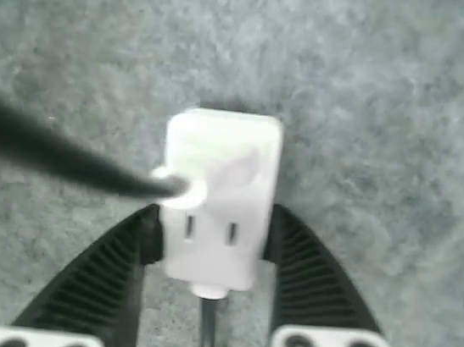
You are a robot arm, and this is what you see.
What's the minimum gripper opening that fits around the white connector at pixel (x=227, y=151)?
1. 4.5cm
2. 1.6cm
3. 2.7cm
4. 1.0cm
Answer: 3.
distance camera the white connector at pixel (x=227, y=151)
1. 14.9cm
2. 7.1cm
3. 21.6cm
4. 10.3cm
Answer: 4.
